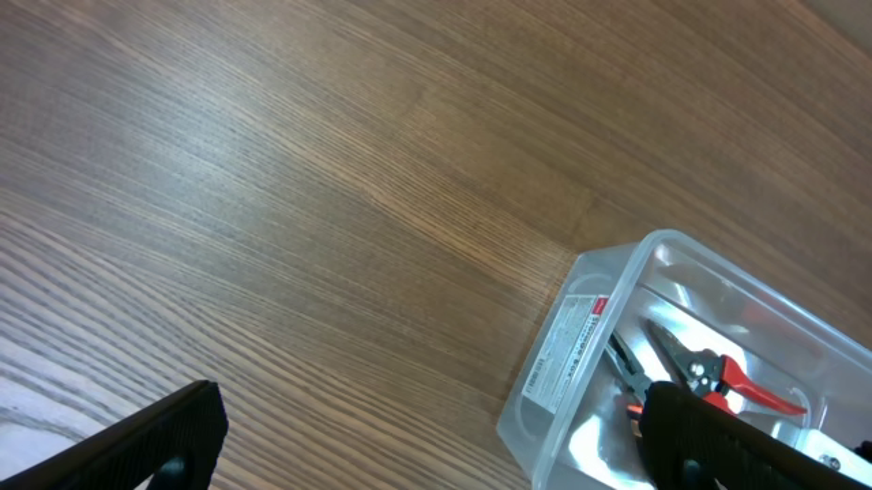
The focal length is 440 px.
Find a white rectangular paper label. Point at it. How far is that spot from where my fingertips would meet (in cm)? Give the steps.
Where the fingertips would meet: pixel (432, 403), depth ~ 9.5 cm
White rectangular paper label: pixel (582, 306), depth ~ 29.5 cm
Forward = object depth - fingertip depth = 29.5 - 9.5 = 20.0 cm
Right of the fingertips ~ 9.8 cm
Down from the fingertips ~ 0.7 cm
Total distance = sqrt(forward**2 + right**2 + down**2) = sqrt(20.0**2 + 9.8**2 + 0.7**2) = 22.3 cm
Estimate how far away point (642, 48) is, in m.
0.386
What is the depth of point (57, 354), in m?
0.282
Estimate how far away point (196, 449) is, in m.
0.085
